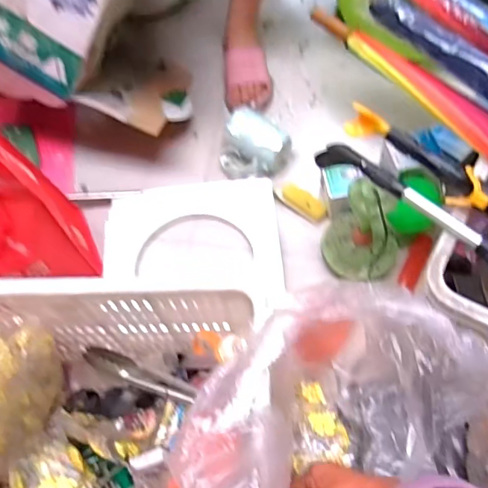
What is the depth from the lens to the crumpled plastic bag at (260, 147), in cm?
91.6
